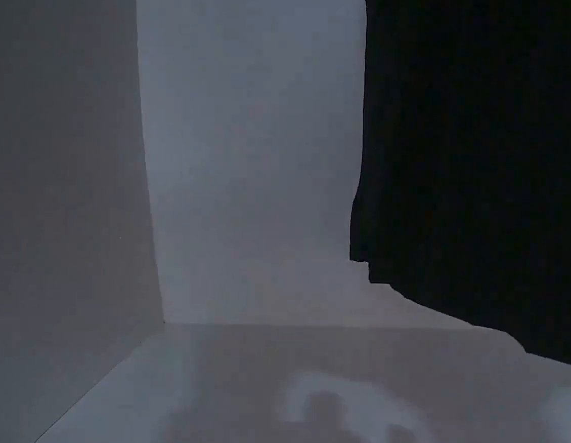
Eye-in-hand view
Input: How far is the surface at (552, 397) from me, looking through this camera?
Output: Roughly 46.0 centimetres.
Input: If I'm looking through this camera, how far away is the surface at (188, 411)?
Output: Roughly 48.0 centimetres.
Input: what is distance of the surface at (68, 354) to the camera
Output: Roughly 50.3 centimetres.
